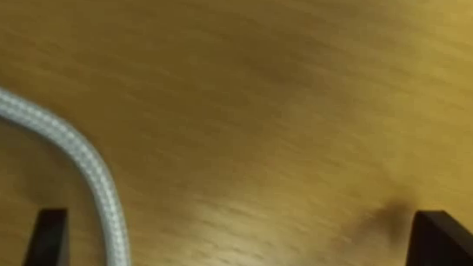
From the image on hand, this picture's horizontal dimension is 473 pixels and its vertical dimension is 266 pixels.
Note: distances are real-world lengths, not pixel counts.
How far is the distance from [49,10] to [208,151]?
5.5 cm

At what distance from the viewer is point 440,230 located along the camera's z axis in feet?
0.505

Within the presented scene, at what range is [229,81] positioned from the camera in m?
0.167

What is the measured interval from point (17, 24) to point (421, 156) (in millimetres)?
110

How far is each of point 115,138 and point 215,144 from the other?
0.027 m

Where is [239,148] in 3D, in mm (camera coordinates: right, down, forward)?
(0, 4, 172)

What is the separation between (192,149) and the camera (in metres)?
0.170

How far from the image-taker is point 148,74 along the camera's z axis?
0.164 metres

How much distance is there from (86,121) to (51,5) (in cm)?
3.1

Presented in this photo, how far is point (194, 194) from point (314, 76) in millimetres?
44

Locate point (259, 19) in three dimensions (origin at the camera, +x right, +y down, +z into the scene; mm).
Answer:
(5, -28, 164)

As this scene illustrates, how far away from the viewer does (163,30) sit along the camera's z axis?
162 mm

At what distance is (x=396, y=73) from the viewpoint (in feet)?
0.562

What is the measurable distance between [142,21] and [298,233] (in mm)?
71

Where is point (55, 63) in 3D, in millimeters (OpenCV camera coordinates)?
(-46, -18, 160)

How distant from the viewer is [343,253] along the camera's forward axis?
0.597 ft

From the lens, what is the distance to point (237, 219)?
17.6cm

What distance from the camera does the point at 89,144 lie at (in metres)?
0.163
